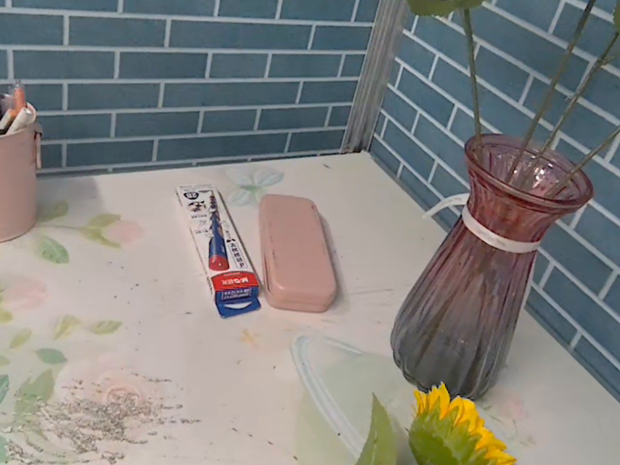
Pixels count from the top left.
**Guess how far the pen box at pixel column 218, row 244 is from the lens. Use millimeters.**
645 millimeters.

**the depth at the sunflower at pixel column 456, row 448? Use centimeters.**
45.1 centimeters.

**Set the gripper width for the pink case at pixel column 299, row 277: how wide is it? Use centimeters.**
7.7 centimeters.

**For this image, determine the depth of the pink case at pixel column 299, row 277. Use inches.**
23.8 inches.

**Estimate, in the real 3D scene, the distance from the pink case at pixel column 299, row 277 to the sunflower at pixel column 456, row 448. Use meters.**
0.211 meters.

